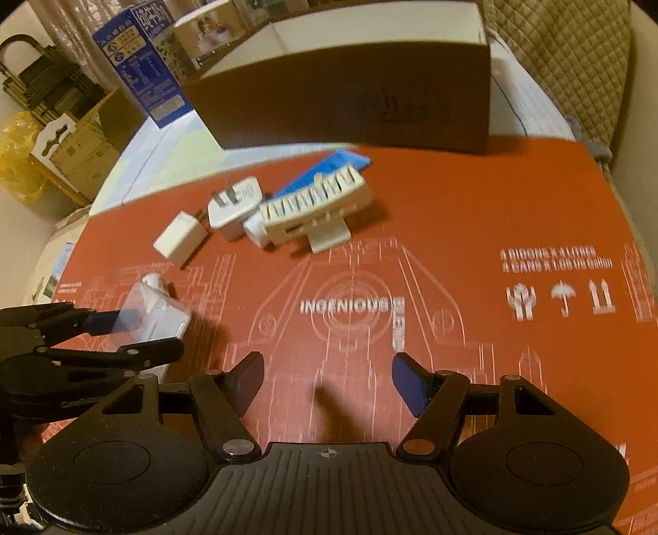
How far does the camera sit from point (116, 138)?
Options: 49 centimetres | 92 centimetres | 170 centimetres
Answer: 92 centimetres
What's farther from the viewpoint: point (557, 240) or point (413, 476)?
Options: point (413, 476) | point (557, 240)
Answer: point (557, 240)
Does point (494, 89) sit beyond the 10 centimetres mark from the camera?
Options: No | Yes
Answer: Yes
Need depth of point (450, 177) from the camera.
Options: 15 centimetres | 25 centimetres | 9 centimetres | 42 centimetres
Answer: 25 centimetres
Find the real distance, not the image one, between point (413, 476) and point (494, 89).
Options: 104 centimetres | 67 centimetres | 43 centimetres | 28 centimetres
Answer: 43 centimetres
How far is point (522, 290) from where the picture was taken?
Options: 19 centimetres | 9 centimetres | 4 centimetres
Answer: 19 centimetres
